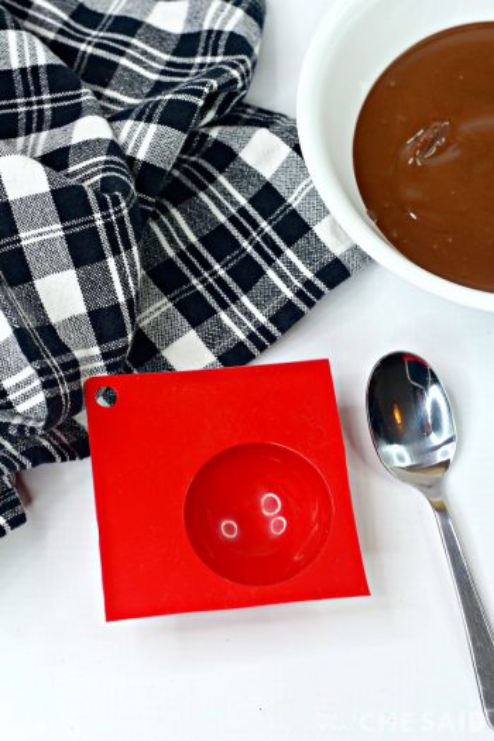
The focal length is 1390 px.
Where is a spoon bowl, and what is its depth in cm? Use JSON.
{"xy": [411, 421], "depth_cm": 60.3}
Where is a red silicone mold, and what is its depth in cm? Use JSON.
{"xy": [220, 490], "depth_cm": 60.4}
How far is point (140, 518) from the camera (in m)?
0.583
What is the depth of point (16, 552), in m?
0.597
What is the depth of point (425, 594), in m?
0.589
